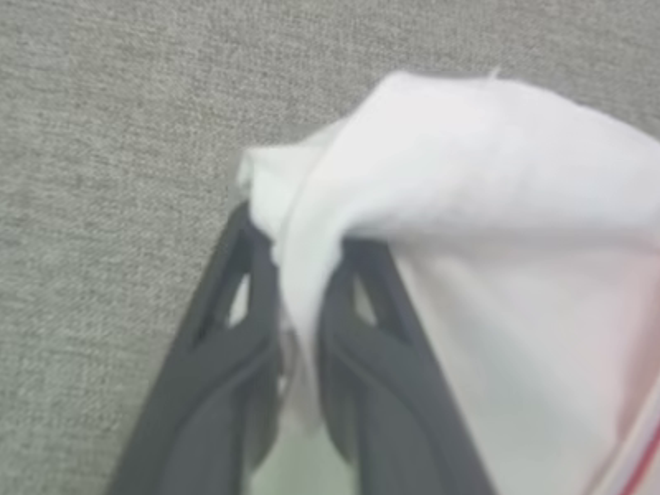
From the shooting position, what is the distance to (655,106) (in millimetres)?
214

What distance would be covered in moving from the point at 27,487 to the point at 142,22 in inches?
4.02

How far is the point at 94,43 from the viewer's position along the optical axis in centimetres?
17.9

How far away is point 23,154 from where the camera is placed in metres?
0.166

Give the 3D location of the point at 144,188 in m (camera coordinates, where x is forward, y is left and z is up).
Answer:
(0.170, 0.039, 0.013)

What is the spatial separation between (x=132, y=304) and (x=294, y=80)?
6.5cm

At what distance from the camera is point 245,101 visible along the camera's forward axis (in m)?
0.183

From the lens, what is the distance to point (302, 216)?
0.304ft

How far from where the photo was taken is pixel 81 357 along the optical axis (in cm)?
15.7

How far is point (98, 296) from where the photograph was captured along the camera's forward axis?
6.33 inches

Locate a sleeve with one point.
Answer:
(499, 256)

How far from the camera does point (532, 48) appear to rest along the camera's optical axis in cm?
21.1

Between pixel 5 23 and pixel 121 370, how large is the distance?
0.266 ft

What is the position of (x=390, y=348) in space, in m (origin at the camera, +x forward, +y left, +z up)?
(0.080, -0.006, -0.010)
